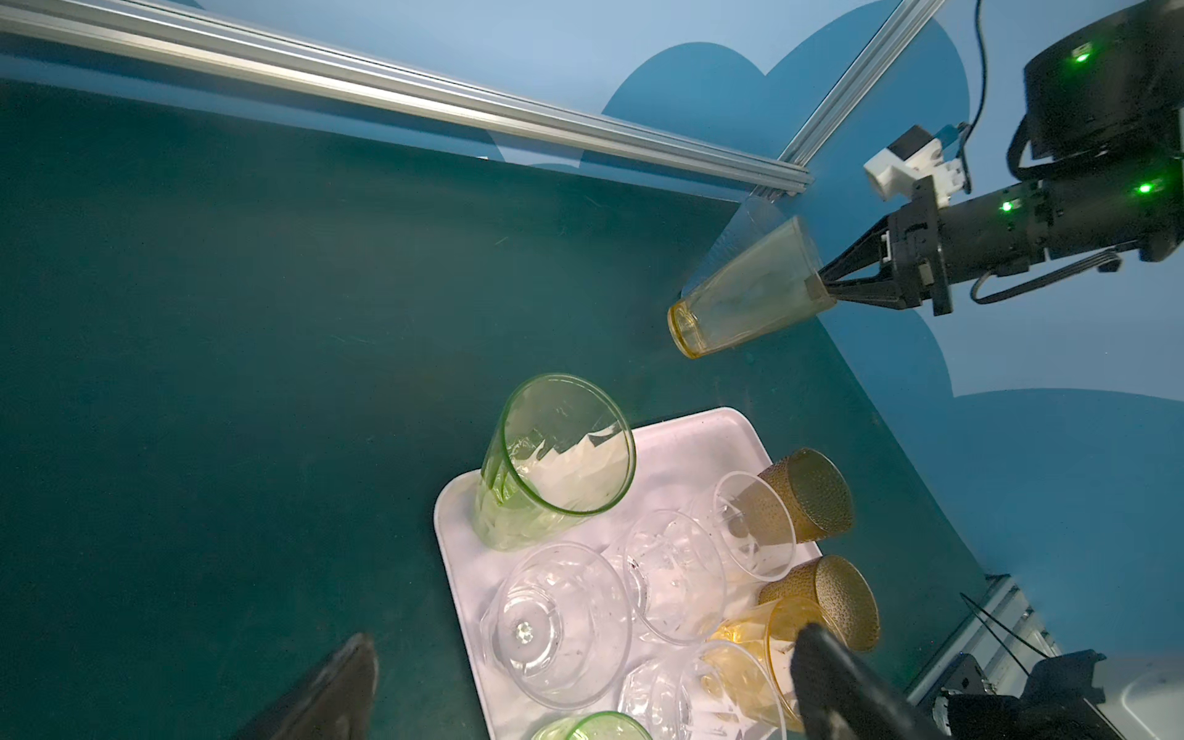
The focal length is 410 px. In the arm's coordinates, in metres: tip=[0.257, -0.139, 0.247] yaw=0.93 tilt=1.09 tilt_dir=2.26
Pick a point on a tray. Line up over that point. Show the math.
Tray: at (692, 448)
Where the gripper would land: (436, 663)
Error right in the picture ≈ 0.237 m
Error up in the picture ≈ 0.191 m
Picture right, in the arm's axes = (cos(yaw), sin(yaw)) = (cos(0.93), sin(0.93)) = (0.598, 0.802)
Picture up, in the arm's axes = (-sin(yaw), cos(yaw)) = (-0.802, 0.598)
Move = error right × picture right + error up × picture up = 0.237 × (0.598, 0.802) + 0.191 × (-0.802, 0.598) = (-0.011, 0.304) m
Goal = tip + move = (0.257, -0.139) + (-0.011, 0.304) = (0.246, 0.165) m
Length of the move = √((-0.011)² + 0.304²) = 0.304 m
Lined up already (within 0.02 m)? 0.304 ≥ 0.02, so no
